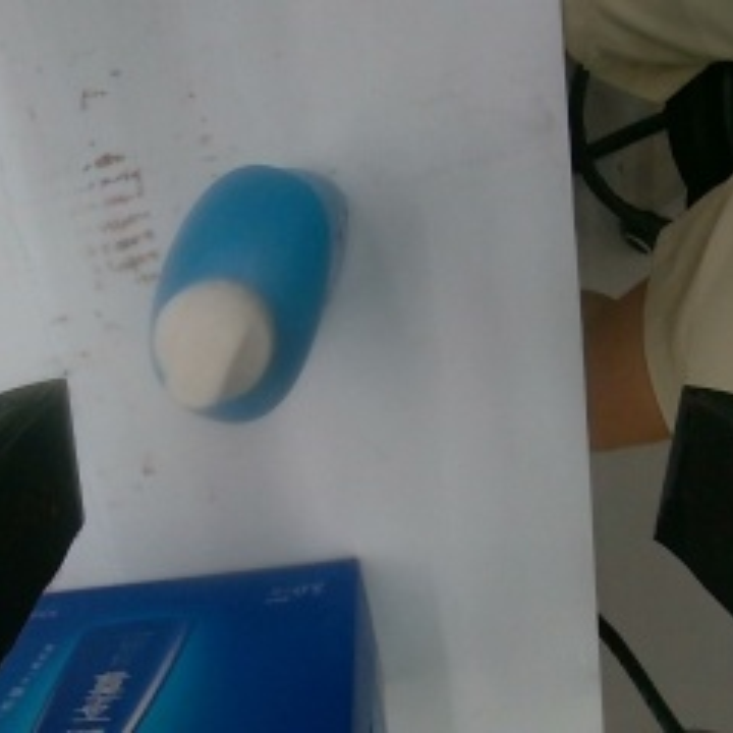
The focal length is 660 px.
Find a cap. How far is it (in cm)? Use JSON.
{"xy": [212, 346], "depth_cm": 18.0}
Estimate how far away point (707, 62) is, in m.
0.502
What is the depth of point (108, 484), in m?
0.409
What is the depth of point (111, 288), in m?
0.376
